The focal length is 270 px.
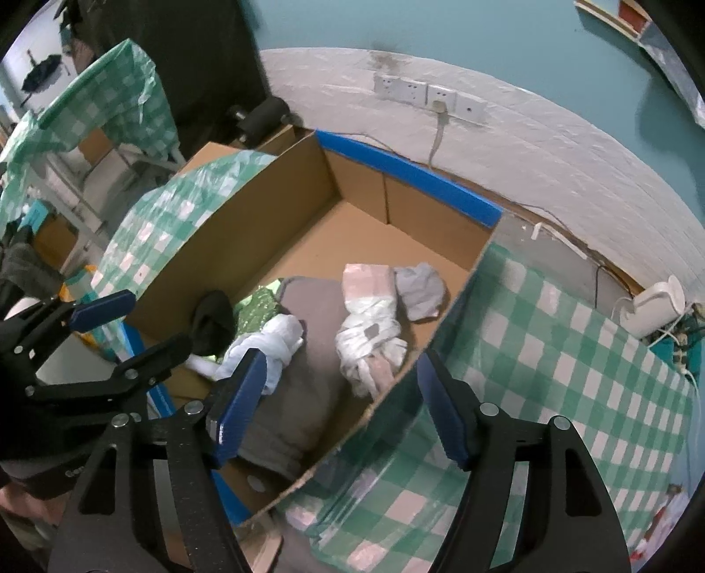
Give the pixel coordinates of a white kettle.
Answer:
(656, 304)

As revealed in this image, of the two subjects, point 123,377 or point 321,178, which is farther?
point 321,178

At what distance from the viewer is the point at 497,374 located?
240 millimetres

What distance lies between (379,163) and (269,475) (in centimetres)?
32.4

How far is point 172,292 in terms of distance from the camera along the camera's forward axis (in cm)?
24.9

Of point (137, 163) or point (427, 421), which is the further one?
point (137, 163)

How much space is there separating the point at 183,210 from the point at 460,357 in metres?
0.486

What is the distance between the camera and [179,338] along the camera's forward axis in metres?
0.131

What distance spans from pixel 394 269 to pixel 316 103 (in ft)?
2.989

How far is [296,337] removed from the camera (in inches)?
9.65

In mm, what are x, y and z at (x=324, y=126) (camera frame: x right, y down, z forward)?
(-65, -630, 951)

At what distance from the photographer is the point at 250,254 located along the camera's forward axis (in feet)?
1.021

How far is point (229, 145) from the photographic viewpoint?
915 mm

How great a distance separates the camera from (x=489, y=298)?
26.6 cm

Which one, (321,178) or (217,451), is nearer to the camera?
(217,451)

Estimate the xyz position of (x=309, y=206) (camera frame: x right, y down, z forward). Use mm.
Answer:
(-41, -102, 340)

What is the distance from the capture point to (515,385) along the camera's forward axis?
0.768ft

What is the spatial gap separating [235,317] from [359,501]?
239 mm
